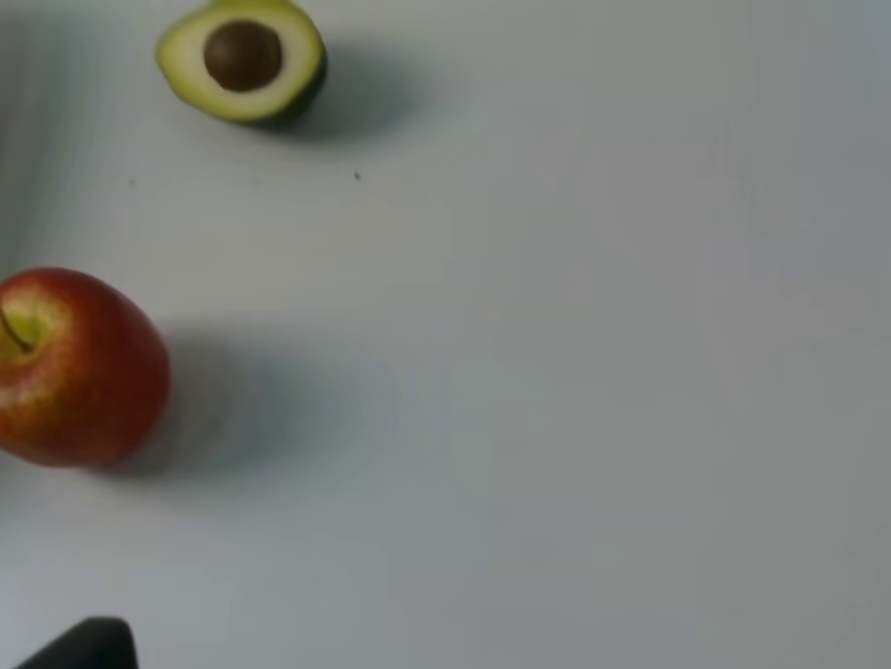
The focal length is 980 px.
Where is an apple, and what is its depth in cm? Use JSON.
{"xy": [73, 363], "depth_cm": 38.0}
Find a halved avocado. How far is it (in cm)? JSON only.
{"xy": [248, 60], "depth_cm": 46.4}
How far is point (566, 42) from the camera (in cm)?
50.1
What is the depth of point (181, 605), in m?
0.41
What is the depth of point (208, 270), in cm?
46.9
